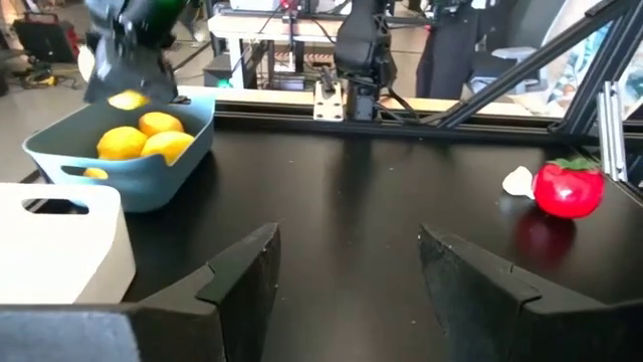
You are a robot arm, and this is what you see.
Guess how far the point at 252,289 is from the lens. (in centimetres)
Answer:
7.6
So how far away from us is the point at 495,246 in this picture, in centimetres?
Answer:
34.5
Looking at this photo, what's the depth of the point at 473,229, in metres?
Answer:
0.366
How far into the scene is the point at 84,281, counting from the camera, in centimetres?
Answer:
22.3
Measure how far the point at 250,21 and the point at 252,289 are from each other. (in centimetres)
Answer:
162.8
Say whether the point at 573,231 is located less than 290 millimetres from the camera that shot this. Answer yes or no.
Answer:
No
